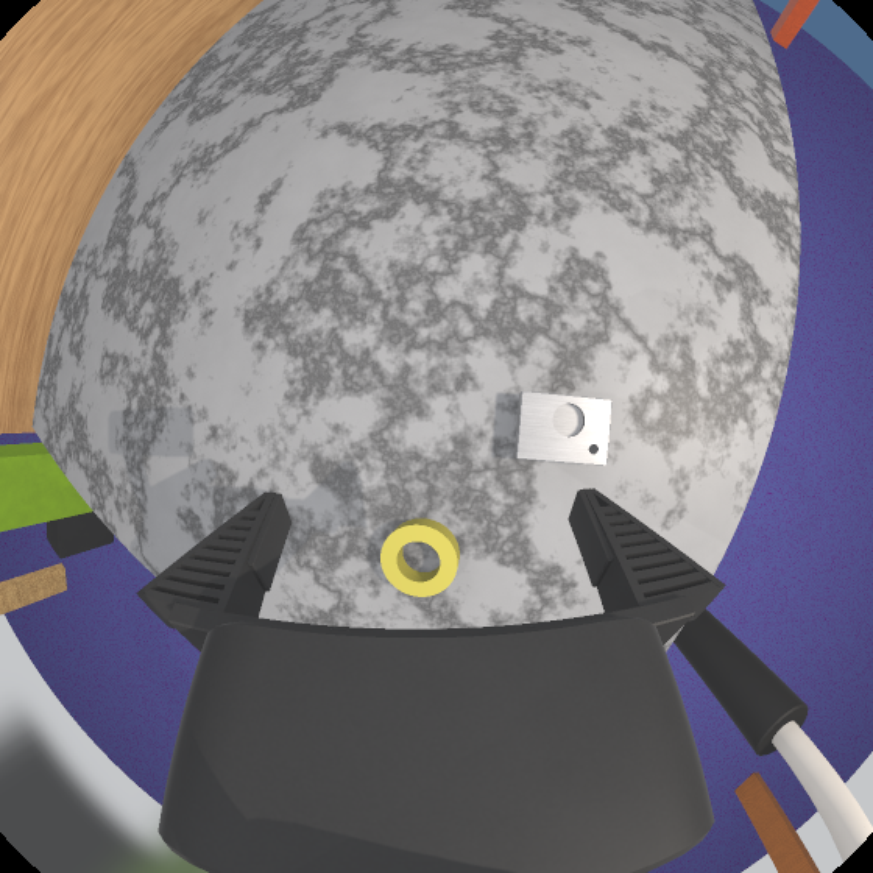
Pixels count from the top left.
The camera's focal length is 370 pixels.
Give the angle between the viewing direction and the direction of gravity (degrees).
8°.
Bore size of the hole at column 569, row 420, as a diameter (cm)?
2.2cm.
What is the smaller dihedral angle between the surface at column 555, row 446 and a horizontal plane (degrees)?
0°.
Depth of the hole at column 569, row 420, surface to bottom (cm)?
0.5cm.
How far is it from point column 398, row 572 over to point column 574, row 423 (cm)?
16.4cm.
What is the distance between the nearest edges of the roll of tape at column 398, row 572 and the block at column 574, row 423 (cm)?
7.3cm.
